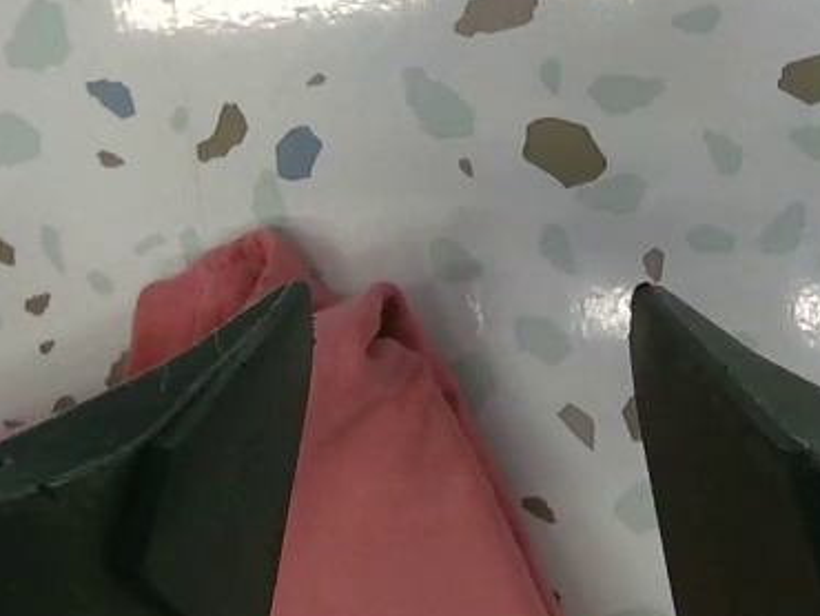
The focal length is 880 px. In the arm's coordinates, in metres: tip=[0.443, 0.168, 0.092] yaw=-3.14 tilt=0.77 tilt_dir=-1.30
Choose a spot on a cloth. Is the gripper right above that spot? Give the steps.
Cloth: pixel (417, 610)
Spot straight below the gripper: (544, 232)
Error right in the image ≈ -0.034 m
Error up in the image ≈ -0.109 m
Image right, in the arm's axes = (cos(yaw), sin(yaw)) = (cos(-3.14), sin(-3.14)) = (-1.000, -0.002)
Image up, in the arm's axes = (-sin(yaw), cos(yaw)) = (0.002, -1.000)
Move = error right * image right + error up * image up = -0.034 * (-1.000, -0.002) + (-0.109) * (0.002, -1.000) = (0.034, 0.109) m
Target = tip + move = (0.443, 0.168) + (0.034, 0.109) = (0.477, 0.277) m
Distance to move = sqrt(0.034^2 + 0.109^2) = 0.114 m
Lined up (within 0.02 m)? 0.114 >= 0.02, so no
